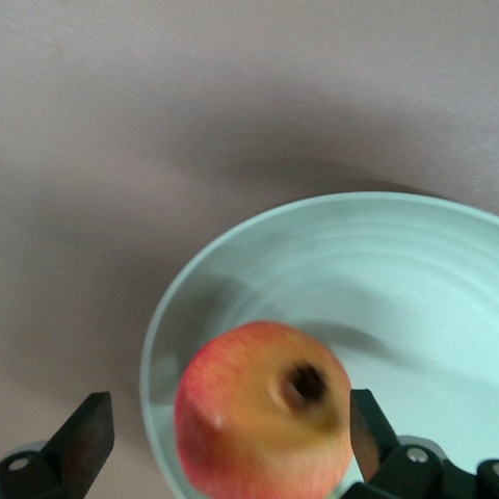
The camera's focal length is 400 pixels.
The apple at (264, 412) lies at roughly 15.2 cm from the camera.
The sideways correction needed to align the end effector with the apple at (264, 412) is 1.3 cm right.
